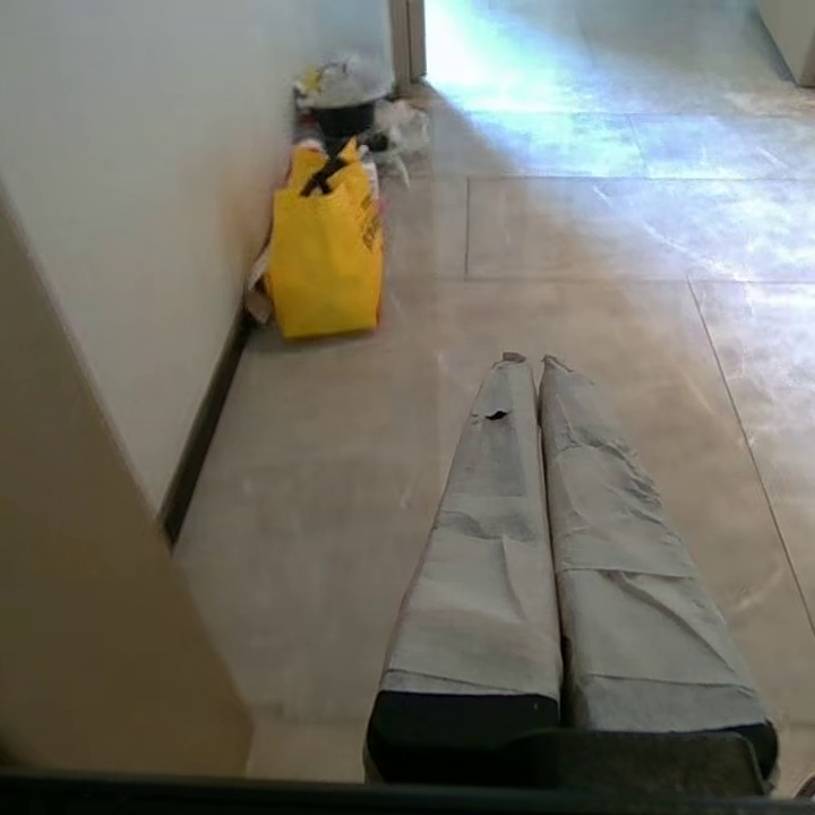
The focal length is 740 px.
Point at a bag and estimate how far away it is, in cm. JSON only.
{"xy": [325, 256], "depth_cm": 110.2}
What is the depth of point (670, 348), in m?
1.209
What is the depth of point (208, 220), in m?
1.076
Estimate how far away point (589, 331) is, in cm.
123.9
